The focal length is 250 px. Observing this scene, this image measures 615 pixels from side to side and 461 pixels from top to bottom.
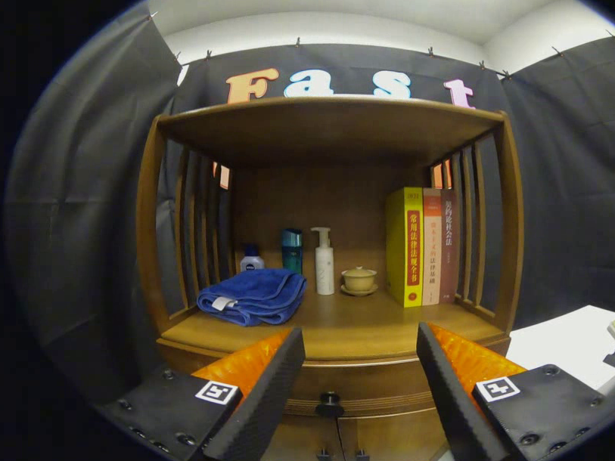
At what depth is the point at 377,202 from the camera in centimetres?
61.5

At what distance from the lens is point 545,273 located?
0.74 m

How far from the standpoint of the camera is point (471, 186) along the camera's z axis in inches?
18.28

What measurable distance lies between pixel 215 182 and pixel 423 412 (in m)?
0.66

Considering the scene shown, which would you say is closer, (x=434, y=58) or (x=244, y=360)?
(x=244, y=360)

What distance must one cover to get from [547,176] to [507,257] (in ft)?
3.38

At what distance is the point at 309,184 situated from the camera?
0.64 metres

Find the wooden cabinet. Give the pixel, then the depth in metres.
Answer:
(514, 254), 0.251 metres

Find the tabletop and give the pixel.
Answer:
(355, 332)

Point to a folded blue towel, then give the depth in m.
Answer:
[252, 295], 0.415 m

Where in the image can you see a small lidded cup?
(360, 279)

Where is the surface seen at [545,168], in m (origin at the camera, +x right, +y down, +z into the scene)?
(1.120, -0.368, 0.738)

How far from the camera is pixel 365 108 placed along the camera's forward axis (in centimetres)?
29.9

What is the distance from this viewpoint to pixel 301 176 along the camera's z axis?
2.102 ft

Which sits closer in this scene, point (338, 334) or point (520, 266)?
point (520, 266)

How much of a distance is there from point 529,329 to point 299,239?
698 millimetres

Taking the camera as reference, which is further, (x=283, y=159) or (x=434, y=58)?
(x=434, y=58)

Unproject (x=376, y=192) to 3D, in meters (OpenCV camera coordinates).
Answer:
(0.175, -0.115, 0.617)

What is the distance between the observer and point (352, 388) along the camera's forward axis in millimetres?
278

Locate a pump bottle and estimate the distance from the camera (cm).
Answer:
(323, 261), 58.8 cm

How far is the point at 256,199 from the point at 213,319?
0.37 metres

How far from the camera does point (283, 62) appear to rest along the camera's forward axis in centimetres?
91.6
